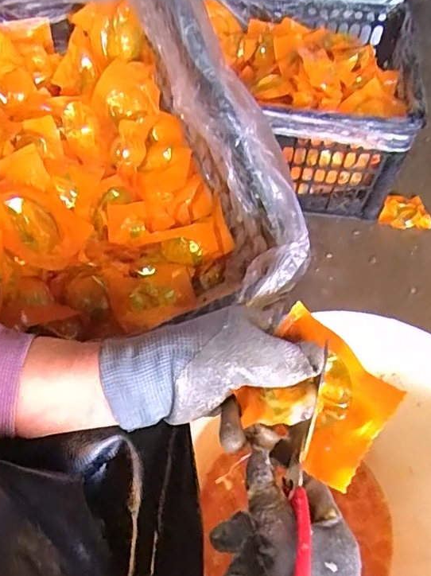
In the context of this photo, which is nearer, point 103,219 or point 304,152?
point 103,219

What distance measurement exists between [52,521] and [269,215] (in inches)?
12.44

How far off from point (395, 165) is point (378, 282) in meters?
0.209

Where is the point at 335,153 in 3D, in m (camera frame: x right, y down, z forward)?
(0.205, -0.231, 0.834)

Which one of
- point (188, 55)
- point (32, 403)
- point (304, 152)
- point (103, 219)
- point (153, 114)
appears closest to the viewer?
point (32, 403)

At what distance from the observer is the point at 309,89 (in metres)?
0.793

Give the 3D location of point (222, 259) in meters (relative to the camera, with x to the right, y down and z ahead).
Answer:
(0.008, -0.035, 0.597)

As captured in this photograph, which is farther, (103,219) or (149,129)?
(149,129)

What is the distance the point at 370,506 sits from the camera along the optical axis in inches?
26.54

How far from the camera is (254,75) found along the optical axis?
2.959 feet

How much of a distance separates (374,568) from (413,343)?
40.7 cm

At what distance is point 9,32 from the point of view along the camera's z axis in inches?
23.65

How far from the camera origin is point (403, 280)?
89.5 centimetres

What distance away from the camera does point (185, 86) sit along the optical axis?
0.491 meters

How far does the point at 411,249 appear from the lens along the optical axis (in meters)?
0.930

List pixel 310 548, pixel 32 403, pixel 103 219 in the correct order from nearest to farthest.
pixel 310 548, pixel 32 403, pixel 103 219

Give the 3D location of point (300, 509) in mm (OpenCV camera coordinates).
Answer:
(50, 131, 285)

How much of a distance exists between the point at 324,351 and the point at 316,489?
3.46 inches

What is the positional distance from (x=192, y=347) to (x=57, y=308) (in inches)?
8.96

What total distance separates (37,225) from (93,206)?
78 mm

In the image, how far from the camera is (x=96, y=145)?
0.578 m

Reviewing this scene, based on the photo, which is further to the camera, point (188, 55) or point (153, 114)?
point (153, 114)

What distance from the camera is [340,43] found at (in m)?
0.892
